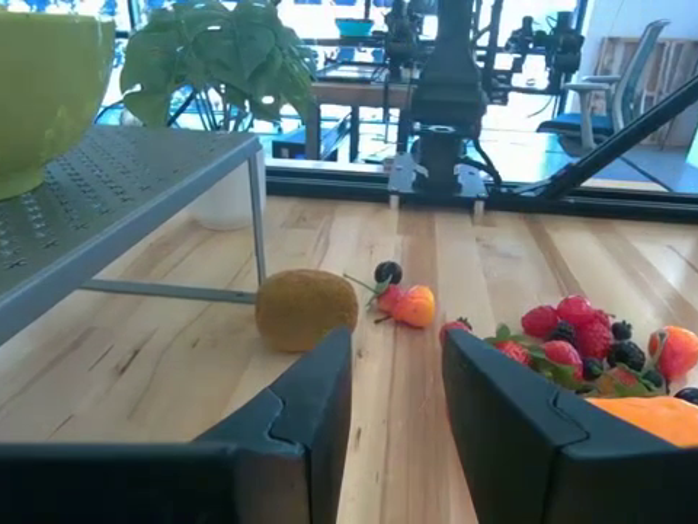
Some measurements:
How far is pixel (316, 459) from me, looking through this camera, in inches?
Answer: Close to 2.4 inches.
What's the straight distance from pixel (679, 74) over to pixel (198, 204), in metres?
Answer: Somewhere around 4.916 metres.
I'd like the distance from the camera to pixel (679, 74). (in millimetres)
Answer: Looks like 4024 millimetres.
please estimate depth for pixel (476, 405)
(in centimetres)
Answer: I'd estimate 8.3 centimetres.
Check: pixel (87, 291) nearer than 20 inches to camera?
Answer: Yes.
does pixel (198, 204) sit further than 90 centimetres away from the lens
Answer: No.
